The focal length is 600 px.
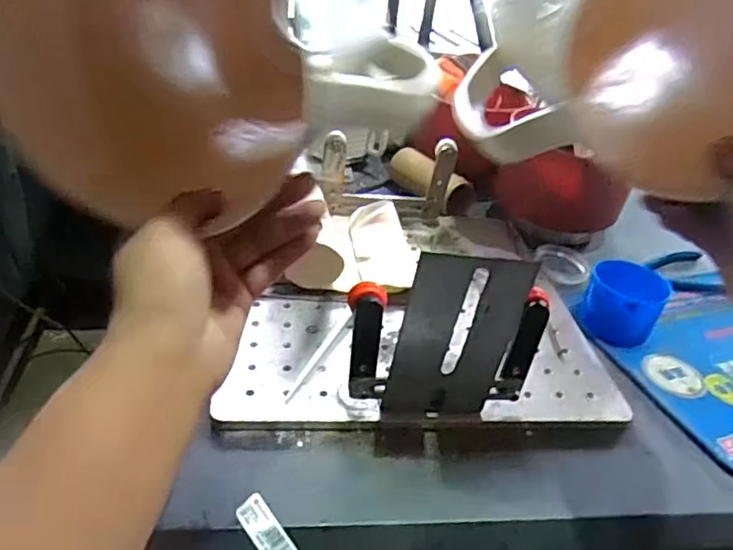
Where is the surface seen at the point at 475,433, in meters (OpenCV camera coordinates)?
(0.074, 0.108, 0.407)

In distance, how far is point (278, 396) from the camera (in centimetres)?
40.6

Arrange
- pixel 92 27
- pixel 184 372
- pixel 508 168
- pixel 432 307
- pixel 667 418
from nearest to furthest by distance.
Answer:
pixel 184 372 → pixel 432 307 → pixel 667 418 → pixel 92 27 → pixel 508 168

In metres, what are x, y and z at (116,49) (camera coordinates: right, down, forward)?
(-0.244, -0.220, 0.584)

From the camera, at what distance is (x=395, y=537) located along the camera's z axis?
346 millimetres

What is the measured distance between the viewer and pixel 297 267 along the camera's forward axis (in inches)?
19.18

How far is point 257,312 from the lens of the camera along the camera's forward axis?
1.562 ft

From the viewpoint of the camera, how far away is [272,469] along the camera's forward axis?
0.365 meters

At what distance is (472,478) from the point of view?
0.379 m

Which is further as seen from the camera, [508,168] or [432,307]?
[508,168]

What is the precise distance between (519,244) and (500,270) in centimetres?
28.1

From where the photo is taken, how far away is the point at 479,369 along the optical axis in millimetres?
389

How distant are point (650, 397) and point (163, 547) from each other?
35.5 cm

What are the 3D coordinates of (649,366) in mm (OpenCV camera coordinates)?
(229, 74, 484)

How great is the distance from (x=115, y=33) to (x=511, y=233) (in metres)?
0.443

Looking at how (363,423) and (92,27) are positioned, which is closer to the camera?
(363,423)

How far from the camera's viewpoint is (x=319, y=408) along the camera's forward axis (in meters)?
0.402

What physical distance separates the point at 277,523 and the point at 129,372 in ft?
0.478

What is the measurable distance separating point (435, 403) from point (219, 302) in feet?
0.556

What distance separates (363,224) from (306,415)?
0.241m

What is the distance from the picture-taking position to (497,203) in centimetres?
67.7

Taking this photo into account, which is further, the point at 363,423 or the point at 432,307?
the point at 363,423

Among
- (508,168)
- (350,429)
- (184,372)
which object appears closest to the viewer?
(184,372)
